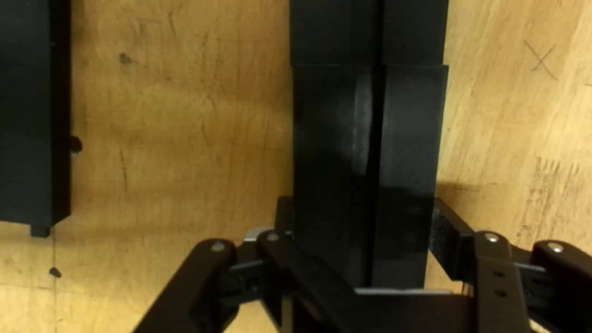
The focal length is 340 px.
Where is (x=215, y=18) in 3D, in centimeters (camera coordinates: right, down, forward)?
(-3.6, -6.6, 14.9)

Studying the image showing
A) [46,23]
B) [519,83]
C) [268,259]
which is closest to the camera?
[268,259]

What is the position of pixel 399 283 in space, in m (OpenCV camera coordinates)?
(0.048, 0.054, 0.160)

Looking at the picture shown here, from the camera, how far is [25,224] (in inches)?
6.74

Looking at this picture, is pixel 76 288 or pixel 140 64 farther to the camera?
pixel 76 288

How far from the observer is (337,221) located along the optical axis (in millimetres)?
147

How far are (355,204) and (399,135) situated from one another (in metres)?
0.037

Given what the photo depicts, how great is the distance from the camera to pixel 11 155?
148mm

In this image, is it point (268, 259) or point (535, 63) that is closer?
point (268, 259)

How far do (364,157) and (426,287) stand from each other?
0.085 meters

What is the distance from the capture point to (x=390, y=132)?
0.140 meters

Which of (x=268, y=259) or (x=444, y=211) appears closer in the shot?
(x=268, y=259)

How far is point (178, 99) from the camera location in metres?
0.157

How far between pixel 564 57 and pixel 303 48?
12.0 cm

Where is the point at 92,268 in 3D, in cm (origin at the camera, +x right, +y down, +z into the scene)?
(-10.7, 5.2, 17.7)

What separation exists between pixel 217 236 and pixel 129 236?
1.76 inches

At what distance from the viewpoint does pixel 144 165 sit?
0.539 ft

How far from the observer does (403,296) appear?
0.095 meters

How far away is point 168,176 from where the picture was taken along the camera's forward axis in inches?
6.53

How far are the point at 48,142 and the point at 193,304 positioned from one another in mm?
111

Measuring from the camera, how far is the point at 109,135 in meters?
0.161

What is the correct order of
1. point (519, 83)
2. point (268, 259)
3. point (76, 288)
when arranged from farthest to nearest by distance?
point (76, 288), point (519, 83), point (268, 259)

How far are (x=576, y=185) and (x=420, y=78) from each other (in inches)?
4.14
